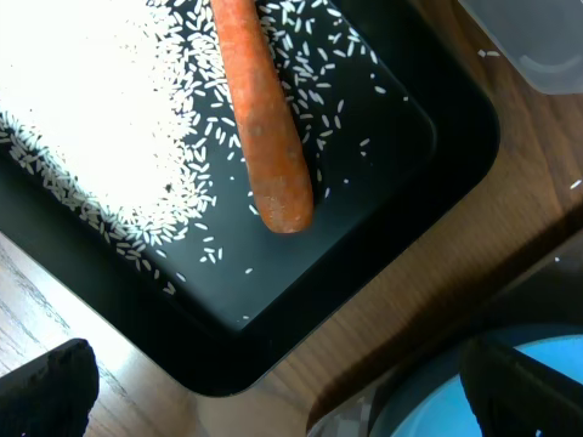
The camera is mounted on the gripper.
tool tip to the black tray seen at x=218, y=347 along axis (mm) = 95
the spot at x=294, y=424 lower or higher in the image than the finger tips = lower
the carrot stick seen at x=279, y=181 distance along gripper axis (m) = 0.100
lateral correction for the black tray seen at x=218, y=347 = left
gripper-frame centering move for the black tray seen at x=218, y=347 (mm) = left: 32, down: 88
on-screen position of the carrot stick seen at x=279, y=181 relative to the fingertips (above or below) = above
